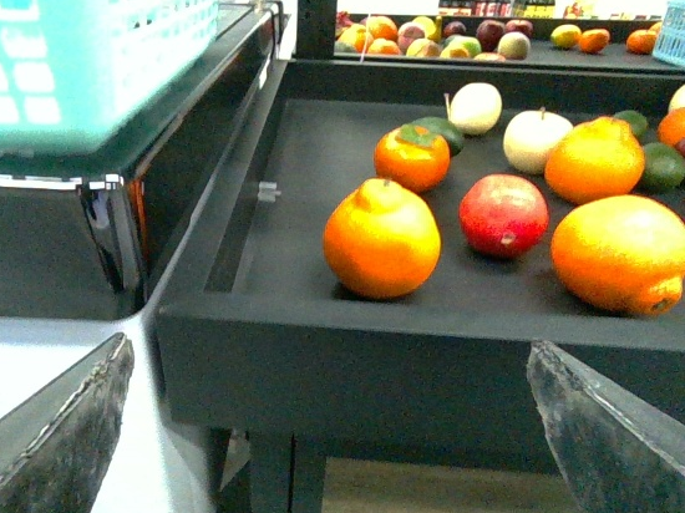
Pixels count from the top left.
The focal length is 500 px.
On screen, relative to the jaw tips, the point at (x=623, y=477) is lower.
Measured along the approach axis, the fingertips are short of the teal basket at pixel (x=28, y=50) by 12.1 cm.
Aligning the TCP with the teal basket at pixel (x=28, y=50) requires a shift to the left.
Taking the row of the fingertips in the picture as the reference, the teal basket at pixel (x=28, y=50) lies above it.
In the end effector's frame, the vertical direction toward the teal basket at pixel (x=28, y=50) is up.
